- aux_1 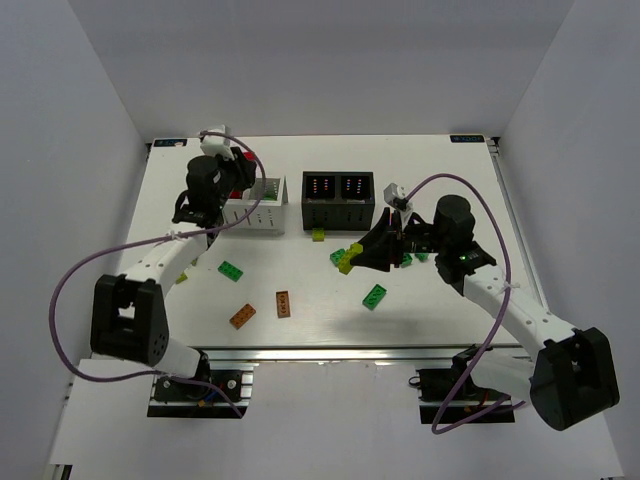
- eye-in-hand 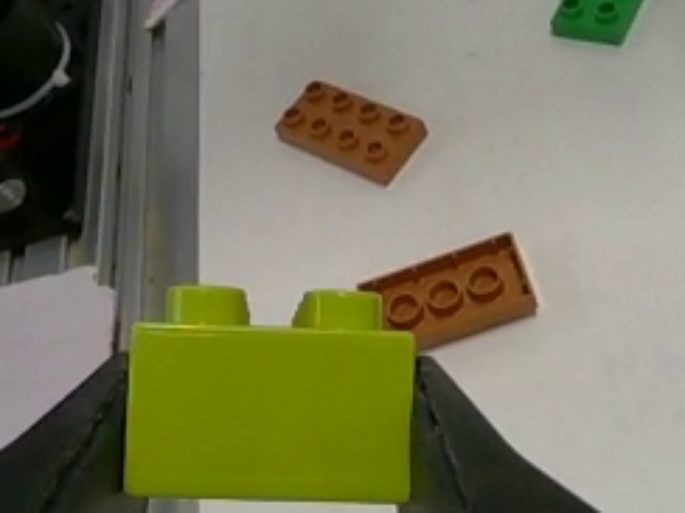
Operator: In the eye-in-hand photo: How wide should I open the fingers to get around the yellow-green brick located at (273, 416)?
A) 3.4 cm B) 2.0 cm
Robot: B
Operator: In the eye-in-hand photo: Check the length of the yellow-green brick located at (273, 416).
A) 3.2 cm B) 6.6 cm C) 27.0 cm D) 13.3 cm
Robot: A
